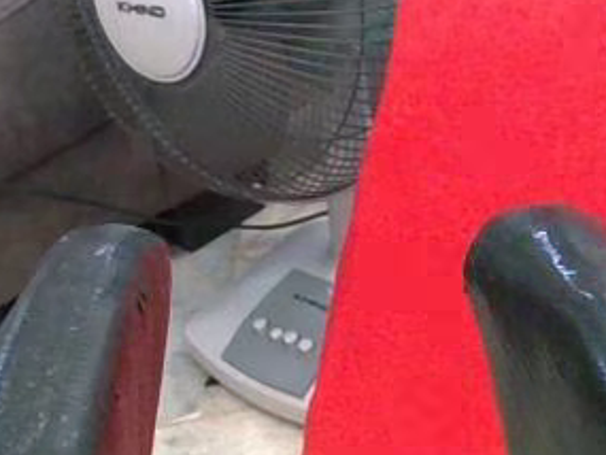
Guess how far the spot at column 583, row 332 is from the lens. Report lengths in cm. Number only.

7.5

Would the spot at column 254, row 368 be farther from the viewpoint than the spot at column 103, row 371? Return a boolean.

True

Which sits closer to the camera, the spot at column 107, row 324 or the spot at column 251, row 145, in this frame?

spot at column 107, row 324

Now find how far the spot at column 583, row 332 is from the spot at column 596, row 288. Report lengths in cm. Number only.

0.6

Tell me how far into the scene the spot at column 215, row 86 sits, measured from the camera. Report lengths in cm. Number only.

55.9

What's the distance from my viewpoint to the spot at column 596, row 288? Report lengths in cm. Number only.

8.0

